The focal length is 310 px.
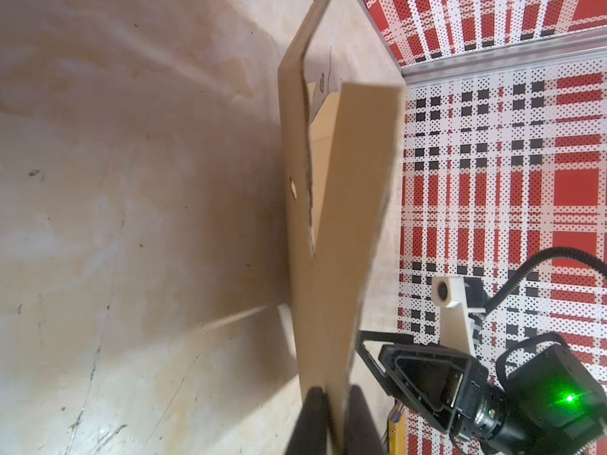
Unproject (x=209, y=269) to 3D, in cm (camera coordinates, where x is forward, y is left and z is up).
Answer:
(23.6, 6.7, -2.8)

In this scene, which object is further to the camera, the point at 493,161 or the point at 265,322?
the point at 493,161

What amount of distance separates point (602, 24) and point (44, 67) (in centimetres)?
79.5

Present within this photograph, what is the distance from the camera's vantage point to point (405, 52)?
660mm

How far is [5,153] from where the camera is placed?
14.4cm

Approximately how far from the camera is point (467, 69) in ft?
2.15

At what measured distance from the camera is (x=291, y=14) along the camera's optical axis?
0.31m

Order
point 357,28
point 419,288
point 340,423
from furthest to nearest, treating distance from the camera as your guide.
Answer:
point 419,288 → point 357,28 → point 340,423

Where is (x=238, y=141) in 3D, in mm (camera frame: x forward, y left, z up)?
(256, 50, 64)

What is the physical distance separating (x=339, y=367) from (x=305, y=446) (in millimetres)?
17

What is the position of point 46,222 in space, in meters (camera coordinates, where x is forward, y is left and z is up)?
(0.157, 0.117, 0.002)

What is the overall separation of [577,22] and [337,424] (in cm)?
76.3

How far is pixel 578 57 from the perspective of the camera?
56.0 cm

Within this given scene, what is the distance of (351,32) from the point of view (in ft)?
1.41

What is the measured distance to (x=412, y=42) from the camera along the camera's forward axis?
622mm

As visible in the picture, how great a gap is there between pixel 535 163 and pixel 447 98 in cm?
23.2

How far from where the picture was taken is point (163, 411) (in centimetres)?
20.9

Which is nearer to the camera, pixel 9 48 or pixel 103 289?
pixel 9 48

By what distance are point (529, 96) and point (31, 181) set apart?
78.7 cm

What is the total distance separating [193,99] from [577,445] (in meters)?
0.43

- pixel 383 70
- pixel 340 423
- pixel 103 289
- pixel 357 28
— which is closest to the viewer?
pixel 340 423

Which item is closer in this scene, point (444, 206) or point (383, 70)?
point (383, 70)

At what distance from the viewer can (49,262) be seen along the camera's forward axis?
15.8 centimetres
